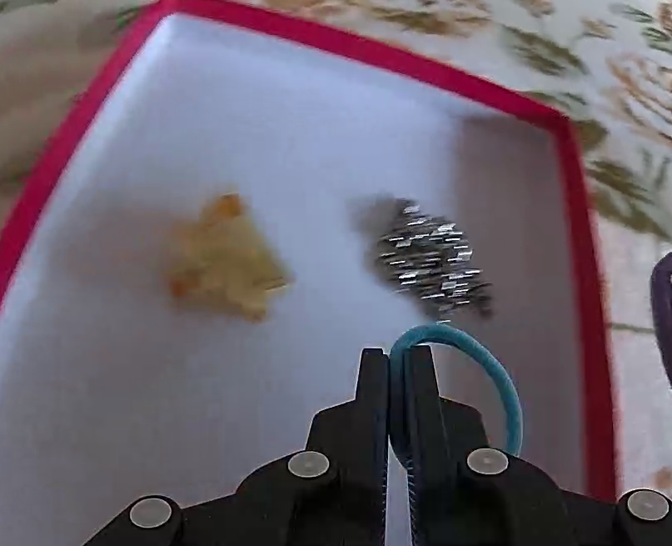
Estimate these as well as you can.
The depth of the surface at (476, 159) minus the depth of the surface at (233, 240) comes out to 7.1 cm.
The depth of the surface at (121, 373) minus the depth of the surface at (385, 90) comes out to -7.9 cm.
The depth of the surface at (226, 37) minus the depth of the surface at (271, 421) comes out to 6.0 cm.
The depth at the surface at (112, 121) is 19.4 cm.
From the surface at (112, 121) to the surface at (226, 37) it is 7.0 cm.
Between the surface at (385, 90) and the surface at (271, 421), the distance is 16.2 cm.
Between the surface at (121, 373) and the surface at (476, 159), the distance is 18.1 cm.
